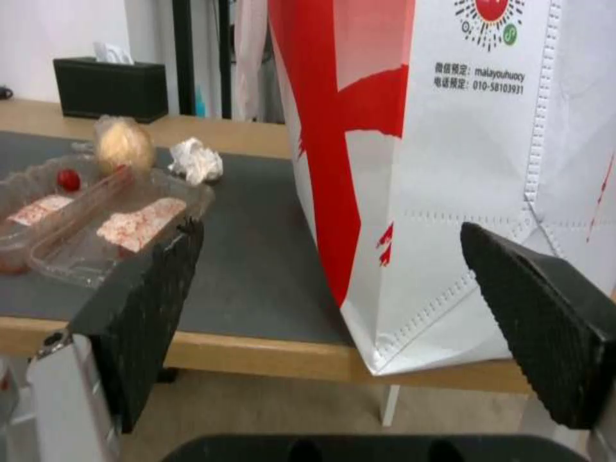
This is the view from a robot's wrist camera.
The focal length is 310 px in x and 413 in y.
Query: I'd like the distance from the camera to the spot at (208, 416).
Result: 1.123 meters
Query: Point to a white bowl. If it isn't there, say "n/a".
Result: n/a
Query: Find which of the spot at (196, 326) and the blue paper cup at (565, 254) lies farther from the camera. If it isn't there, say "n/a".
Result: n/a
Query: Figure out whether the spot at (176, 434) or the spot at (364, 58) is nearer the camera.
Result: the spot at (364, 58)
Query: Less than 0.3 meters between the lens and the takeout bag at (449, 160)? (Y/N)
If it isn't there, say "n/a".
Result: Y
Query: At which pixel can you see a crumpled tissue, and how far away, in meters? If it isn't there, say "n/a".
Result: (196, 160), 0.471 meters
